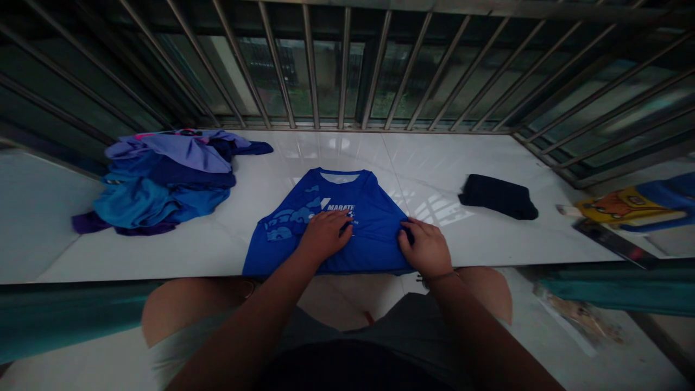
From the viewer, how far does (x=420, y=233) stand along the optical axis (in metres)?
0.391

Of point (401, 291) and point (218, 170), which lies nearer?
point (218, 170)

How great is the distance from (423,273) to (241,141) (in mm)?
732

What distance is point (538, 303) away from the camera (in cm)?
94.5

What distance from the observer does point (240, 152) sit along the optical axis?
23.57 inches

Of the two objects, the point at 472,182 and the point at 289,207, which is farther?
the point at 472,182

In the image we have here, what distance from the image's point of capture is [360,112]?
737 mm

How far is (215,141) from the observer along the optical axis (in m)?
0.530

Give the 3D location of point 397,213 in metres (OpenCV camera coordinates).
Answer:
(0.155, 0.087, 0.475)

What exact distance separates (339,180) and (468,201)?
39.7cm

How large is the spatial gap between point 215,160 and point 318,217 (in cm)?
34.7

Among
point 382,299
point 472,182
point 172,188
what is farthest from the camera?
point 382,299

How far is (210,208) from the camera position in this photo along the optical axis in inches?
17.43

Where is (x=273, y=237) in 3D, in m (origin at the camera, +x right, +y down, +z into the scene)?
(-0.169, 0.152, 0.410)

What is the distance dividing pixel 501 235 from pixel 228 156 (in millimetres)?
1224

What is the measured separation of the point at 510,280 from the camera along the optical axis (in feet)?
3.363

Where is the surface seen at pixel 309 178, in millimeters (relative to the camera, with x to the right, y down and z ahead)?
(-105, -52, 543)

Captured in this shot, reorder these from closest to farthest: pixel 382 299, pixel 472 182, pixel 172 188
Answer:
pixel 172 188 → pixel 472 182 → pixel 382 299

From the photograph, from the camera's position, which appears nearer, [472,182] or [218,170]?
[218,170]

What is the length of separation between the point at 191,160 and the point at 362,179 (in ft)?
1.511

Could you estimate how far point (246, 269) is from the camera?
371 mm

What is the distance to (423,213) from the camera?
4.107ft

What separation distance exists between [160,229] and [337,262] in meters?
0.441
